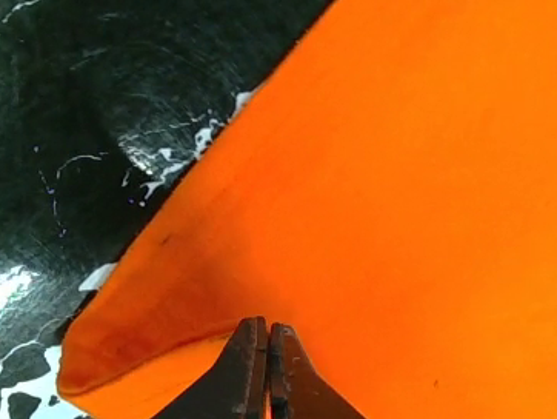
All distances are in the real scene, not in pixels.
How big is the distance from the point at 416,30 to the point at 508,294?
4.84 inches

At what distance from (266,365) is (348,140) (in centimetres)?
11.3

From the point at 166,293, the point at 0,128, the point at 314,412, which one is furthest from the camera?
the point at 166,293

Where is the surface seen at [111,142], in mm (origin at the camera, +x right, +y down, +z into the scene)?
(-50, -20, 183)

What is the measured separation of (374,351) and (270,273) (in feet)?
0.202

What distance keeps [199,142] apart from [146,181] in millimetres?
21

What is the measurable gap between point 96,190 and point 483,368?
7.34 inches

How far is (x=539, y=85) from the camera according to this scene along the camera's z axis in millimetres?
237

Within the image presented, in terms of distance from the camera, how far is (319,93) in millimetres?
204

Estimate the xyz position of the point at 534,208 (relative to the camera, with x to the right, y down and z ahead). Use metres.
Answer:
(0.108, 0.000, 0.253)

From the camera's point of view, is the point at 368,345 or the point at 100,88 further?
the point at 368,345

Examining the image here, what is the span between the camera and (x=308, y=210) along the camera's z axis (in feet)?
0.696

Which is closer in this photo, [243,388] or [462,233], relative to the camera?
[243,388]

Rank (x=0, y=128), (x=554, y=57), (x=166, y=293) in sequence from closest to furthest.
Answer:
(x=0, y=128), (x=166, y=293), (x=554, y=57)

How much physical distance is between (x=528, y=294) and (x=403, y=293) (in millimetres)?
68

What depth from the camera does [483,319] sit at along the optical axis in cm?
25.9

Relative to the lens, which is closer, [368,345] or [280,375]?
[280,375]

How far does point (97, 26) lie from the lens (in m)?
0.174

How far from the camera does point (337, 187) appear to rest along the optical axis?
21.5cm

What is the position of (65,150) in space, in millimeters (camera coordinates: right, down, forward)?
(-63, -17, 179)

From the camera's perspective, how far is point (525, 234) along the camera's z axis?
0.256m

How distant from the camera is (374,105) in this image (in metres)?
0.212

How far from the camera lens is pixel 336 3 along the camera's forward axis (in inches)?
7.84
